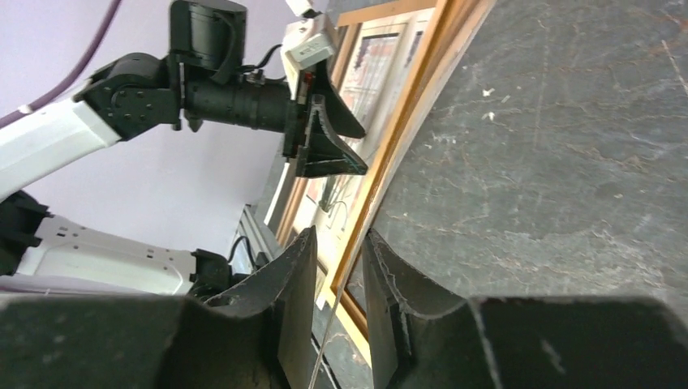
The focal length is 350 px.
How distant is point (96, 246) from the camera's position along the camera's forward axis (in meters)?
0.45

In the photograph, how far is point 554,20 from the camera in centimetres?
27.4

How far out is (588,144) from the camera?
0.765 feet

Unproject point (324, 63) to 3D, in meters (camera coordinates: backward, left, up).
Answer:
(-0.393, 0.020, 0.149)

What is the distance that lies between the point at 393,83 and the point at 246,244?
517mm

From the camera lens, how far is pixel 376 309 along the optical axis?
0.285 ft

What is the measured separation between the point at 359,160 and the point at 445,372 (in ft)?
1.20

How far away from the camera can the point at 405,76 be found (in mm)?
427

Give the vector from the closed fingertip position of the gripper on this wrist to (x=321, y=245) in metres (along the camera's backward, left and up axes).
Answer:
(-0.352, 0.028, -0.055)

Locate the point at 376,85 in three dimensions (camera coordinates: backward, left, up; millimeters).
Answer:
(-478, -47, 151)

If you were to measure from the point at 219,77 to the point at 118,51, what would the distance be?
0.47m

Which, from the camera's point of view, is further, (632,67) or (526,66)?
(526,66)

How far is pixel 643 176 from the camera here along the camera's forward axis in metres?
0.20

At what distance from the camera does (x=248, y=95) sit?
1.168 feet

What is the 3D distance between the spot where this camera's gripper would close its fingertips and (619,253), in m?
0.18

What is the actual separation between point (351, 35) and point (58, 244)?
0.51 metres

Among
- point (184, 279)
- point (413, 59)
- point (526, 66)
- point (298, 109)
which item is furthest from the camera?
point (184, 279)

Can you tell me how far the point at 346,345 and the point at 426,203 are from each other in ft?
0.63

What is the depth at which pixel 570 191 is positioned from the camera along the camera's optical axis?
0.24m

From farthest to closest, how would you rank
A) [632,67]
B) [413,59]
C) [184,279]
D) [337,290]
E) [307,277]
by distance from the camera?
[184,279]
[337,290]
[413,59]
[632,67]
[307,277]

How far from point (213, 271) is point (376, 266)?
1.644 feet

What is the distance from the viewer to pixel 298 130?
369 mm

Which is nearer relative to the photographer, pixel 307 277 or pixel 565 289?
pixel 307 277

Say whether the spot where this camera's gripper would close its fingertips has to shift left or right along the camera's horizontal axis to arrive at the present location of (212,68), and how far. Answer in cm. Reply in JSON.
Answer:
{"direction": "left", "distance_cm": 12.4}

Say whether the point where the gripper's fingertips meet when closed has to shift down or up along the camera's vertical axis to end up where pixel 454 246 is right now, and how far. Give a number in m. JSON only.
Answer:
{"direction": "down", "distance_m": 0.028}

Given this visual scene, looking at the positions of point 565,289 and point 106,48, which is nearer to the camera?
point 565,289

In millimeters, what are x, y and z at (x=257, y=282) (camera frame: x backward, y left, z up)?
(-88, 21, -22)
